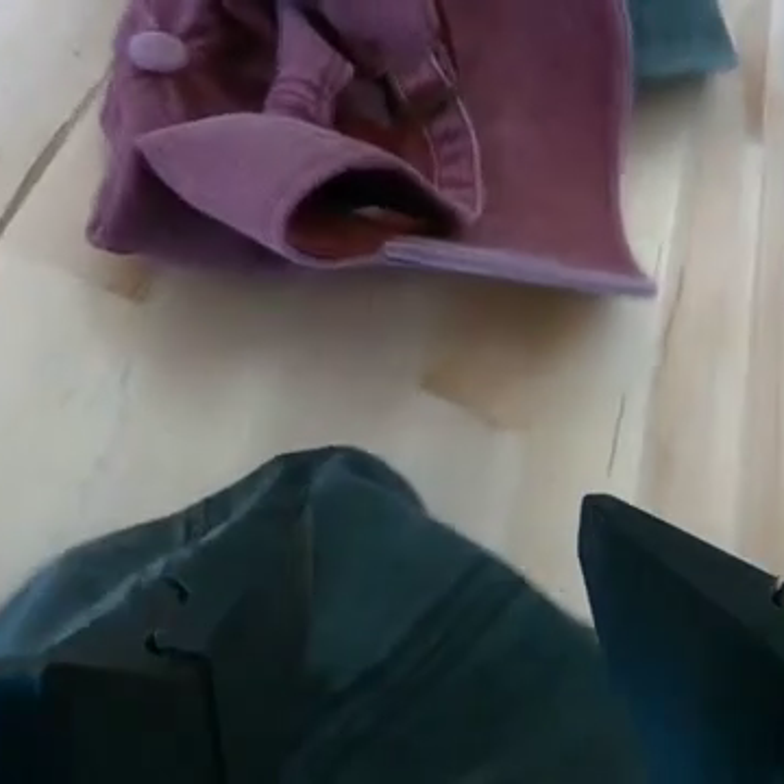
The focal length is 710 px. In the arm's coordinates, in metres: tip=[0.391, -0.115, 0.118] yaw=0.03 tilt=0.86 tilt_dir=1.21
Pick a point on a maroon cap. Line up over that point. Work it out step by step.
Maroon cap: at (258, 131)
Spot straight below the gripper: (279, 609)
Offset right in the picture ≈ -0.032 m
Offset up in the picture ≈ 0.097 m
Picture right, in the arm's axes = (cos(yaw), sin(yaw)) = (cos(0.03), sin(0.03)) = (1.000, 0.030)
Picture up, in the arm's axes = (-sin(yaw), cos(yaw)) = (-0.030, 1.000)
Move = offset right * picture right + offset up * picture up = -0.032 * (1.000, 0.030) + 0.097 * (-0.030, 1.000) = (-0.035, 0.096) m
New position = tip + move = (0.391, -0.115) + (-0.035, 0.096) = (0.356, -0.019) m
Distance to move = sqrt((-0.035)^2 + 0.096^2) = 0.102 m
Lined up already (within 0.02 m)? 0.102 >= 0.02, so no
